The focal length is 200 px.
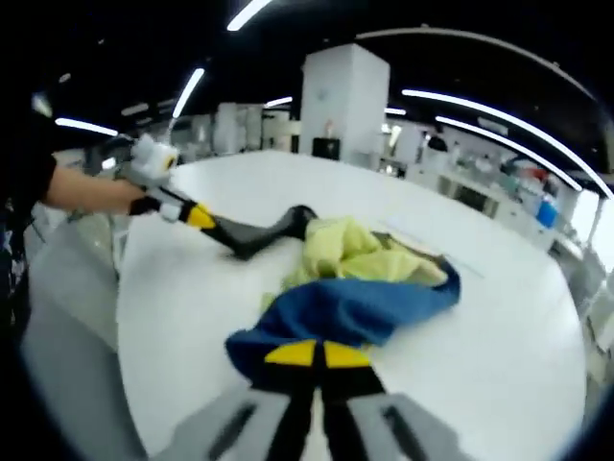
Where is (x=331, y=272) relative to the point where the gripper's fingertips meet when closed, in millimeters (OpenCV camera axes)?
(6, -31, 89)

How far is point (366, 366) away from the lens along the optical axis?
8.4 centimetres

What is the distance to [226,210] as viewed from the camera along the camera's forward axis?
1.604ft

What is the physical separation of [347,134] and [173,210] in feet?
9.07

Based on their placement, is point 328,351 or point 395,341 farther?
point 395,341

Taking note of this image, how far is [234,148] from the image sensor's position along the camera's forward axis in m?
5.06

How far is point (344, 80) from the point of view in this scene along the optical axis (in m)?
2.04

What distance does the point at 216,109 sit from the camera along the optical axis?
4.21m

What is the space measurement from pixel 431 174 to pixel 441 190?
0.39m

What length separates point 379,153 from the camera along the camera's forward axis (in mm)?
2351

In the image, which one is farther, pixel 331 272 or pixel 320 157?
pixel 320 157

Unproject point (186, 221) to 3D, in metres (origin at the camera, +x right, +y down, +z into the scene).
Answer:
(-0.207, -0.045, 0.275)

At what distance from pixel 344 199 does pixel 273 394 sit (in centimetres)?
59.9

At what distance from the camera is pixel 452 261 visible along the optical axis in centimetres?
35.8

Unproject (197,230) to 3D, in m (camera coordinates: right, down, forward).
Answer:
(-0.262, -0.041, 0.391)

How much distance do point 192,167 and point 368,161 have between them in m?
2.57

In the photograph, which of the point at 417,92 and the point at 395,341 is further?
the point at 417,92

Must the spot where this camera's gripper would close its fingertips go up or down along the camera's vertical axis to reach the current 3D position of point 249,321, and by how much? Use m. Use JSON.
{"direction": "down", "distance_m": 0.031}

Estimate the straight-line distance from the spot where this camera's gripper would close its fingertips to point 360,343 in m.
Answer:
0.08

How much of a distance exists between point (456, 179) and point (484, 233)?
1.85 meters

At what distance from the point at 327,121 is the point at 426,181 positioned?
1600 millimetres

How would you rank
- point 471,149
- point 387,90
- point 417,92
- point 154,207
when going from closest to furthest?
point 154,207
point 387,90
point 417,92
point 471,149

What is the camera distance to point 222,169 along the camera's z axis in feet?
3.20

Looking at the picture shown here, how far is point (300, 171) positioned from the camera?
0.94m

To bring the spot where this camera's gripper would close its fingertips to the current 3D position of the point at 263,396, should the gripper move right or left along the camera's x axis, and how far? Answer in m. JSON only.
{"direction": "left", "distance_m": 0.031}

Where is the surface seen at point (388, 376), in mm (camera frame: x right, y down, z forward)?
(76, 132, 171)

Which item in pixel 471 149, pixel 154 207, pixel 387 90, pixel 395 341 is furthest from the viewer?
pixel 471 149
